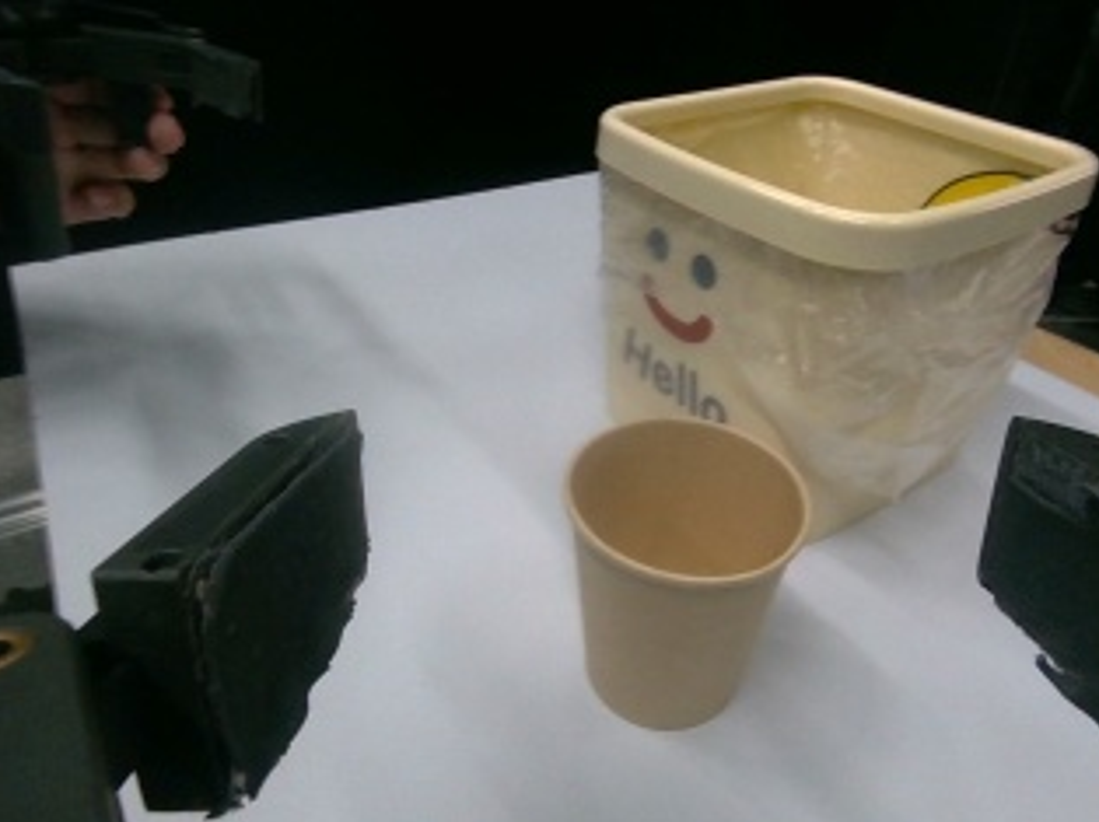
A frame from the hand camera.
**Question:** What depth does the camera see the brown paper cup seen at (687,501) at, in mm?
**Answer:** approx. 268 mm

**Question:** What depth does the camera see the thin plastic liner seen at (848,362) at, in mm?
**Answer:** approx. 258 mm

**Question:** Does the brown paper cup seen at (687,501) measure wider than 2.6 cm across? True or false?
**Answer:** true

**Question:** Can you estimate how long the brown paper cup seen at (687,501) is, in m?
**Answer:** approx. 0.099 m

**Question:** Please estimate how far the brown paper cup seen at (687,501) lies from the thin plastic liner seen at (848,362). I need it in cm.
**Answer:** approx. 7.3 cm

